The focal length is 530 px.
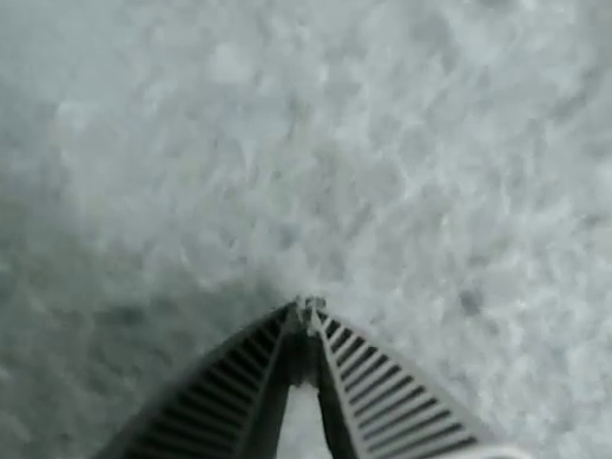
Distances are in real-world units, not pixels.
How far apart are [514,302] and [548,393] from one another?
0.077 ft

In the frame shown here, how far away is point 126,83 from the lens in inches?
5.84

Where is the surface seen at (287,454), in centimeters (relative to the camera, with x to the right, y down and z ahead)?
(-0.5, 5.5, 13.1)

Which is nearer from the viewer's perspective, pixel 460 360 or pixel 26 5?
pixel 460 360

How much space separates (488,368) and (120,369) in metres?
0.092

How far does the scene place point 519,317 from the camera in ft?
0.433

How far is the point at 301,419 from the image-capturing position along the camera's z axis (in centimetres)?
13.2

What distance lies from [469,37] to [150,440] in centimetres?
12.4

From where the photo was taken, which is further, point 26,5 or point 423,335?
point 26,5

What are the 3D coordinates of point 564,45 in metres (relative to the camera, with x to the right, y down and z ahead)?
(0.070, -0.050, 0.142)

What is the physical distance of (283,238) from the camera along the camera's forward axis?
139 mm

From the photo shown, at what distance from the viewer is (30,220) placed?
0.144 meters

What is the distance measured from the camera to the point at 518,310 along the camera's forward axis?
13.2 cm

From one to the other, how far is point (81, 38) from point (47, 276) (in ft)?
0.217

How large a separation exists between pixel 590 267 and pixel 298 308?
7.5cm

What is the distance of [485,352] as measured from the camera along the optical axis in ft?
0.432

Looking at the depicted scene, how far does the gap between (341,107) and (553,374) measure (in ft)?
0.286

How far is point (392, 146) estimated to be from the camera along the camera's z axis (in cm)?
14.0

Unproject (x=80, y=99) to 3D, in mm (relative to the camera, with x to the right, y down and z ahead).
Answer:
(-61, -35, 149)

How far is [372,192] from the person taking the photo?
13.9 centimetres
